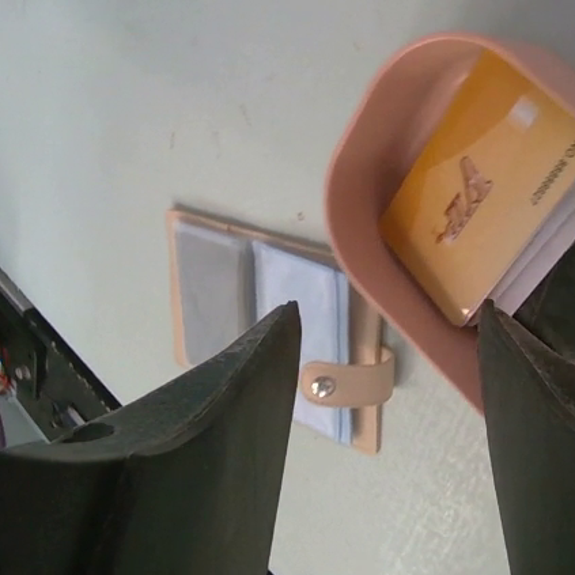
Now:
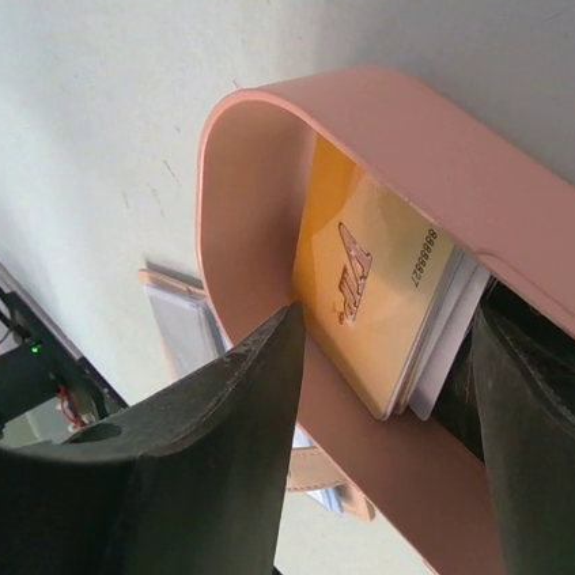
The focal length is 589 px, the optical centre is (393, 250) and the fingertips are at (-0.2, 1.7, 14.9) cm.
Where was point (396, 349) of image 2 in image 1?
[493, 264]
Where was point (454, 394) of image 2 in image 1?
[543, 301]
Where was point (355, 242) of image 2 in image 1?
[477, 172]
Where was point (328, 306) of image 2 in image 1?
[427, 229]
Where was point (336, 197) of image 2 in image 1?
[472, 134]
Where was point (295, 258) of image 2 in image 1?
[399, 189]
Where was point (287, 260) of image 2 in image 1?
[385, 191]
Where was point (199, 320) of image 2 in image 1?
[238, 257]
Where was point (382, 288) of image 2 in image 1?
[495, 210]
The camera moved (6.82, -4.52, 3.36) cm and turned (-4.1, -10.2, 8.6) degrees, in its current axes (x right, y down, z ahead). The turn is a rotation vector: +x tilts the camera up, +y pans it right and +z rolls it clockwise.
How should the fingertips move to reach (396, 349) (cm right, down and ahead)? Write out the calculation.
Match in image 1: (493, 264)
Lens distortion: small
Without the rotation = (493, 264) rotated by (4.1, 10.2, -8.6) degrees = (603, 198)
Disparity in x = 603 − 396 = 207 px
Pixels from centre = 603 − 393 = 210 px
Depth = (focal length × move right − pixels from centre × move ahead) / disparity = (589 × 6.82 − 210 × 3.36) / 207 = (4016.98 − 705.6) / 207 = 3311.38 / 207 = 16.0 cm
Right of the camera = (x − centre x) × depth / focal length = (396 − 393) × 16.0 / 589 = 0.1 cm
Down from the camera = (y − centre y) × depth / focal length = (349 − 250) × 16.0 / 589 = 2.7 cm
From the fingertips = (right, down, depth) − fingertips = (0.1, 2.7, 16.0) − (-0.2, 1.7, 14.9) = (0.3, 1.0, 1.1) cm
If I closed now, would that point be between the fingertips? maybe
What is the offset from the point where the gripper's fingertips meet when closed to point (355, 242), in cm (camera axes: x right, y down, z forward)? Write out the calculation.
Match in image 1: (477, 172)
Lens distortion: small
Without the rotation = (477, 172) rotated by (4.1, 10.2, -8.6) degrees = (573, 104)
Disparity in x = 573 − 355 = 218 px
Pixels from centre = 573 − 393 = 180 px
Depth = (focal length × move right − pixels from centre × move ahead) / disparity = (589 × 6.82 − 180 × 3.36) / 218 = (4016.98 − 604.8) / 218 = 3412.18 / 218 = 15.7 cm
Right of the camera = (x − centre x) × depth / focal length = (355 − 393) × 15.7 / 589 = -1.0 cm
Down from the camera = (y − centre y) × depth / focal length = (242 − 250) × 15.7 / 589 = -0.2 cm
From the fingertips = (right, down, depth) − fingertips = (-1.0, -0.2, 15.7) − (-0.2, 1.7, 14.9) = (-0.8, -1.9, 0.8) cm
If I closed now, would that point be between the fingertips? no
